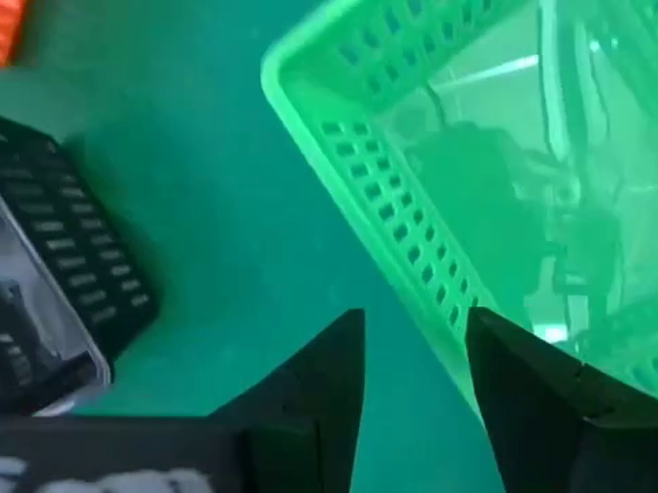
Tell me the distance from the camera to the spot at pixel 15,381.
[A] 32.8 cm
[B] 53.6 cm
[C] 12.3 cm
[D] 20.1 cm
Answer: [D]
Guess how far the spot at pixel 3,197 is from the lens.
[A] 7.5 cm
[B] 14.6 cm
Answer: [B]
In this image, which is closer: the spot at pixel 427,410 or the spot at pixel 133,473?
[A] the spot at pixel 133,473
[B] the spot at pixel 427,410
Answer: [A]
